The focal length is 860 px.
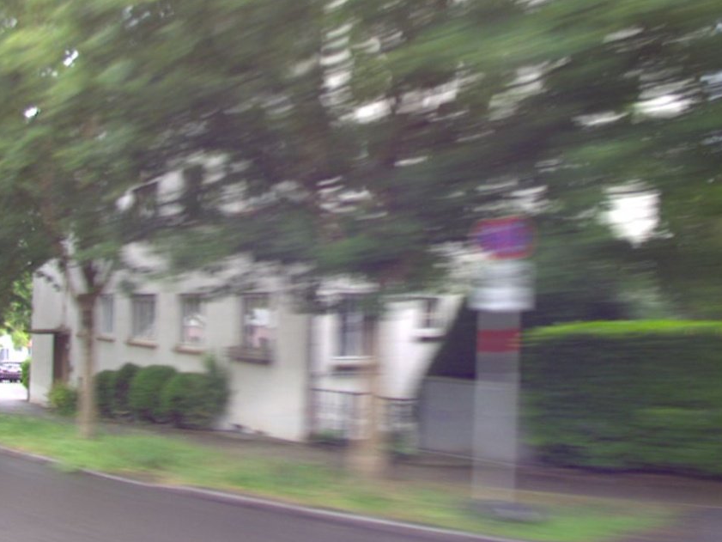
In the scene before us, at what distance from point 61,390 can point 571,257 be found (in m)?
21.1

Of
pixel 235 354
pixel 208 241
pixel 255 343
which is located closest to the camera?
pixel 208 241

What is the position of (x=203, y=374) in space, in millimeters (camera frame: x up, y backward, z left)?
(-2278, -19173, 3597)

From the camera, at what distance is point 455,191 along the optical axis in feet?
27.7

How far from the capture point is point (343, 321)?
1573cm

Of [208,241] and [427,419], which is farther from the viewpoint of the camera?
[427,419]

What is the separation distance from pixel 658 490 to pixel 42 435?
35.2 feet

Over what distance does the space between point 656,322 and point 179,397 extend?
10.8m

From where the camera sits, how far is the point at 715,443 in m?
9.99

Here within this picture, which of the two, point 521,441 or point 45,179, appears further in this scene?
point 45,179

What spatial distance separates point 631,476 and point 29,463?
9291mm

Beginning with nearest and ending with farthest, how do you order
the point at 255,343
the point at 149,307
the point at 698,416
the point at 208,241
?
the point at 698,416 < the point at 208,241 < the point at 255,343 < the point at 149,307

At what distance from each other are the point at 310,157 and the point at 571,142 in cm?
428

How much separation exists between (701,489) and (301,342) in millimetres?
7537

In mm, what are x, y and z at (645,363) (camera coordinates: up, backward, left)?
(-1121, -10650, -3464)

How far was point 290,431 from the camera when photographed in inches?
617

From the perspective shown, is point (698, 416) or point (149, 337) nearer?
point (698, 416)

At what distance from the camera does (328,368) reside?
1555cm

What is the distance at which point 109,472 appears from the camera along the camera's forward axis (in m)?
11.8

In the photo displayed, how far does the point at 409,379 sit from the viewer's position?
1656 centimetres

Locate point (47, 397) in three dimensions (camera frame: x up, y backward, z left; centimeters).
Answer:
(-414, -2813, 1058)

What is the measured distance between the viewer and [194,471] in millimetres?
11308

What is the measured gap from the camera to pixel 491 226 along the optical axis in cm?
896
